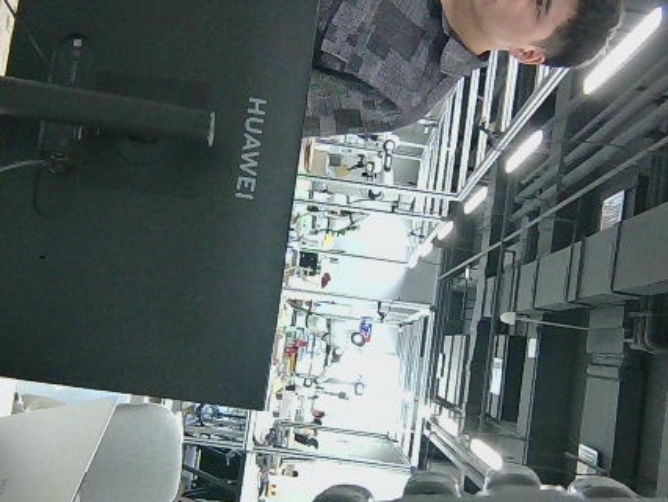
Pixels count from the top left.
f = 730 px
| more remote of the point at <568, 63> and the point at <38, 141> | the point at <568, 63> |
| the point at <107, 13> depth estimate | 783 millimetres |
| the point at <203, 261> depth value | 748 millimetres |
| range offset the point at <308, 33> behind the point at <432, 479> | 622 millimetres |
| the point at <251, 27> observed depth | 769 millimetres |
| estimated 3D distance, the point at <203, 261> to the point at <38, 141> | 208 millimetres |
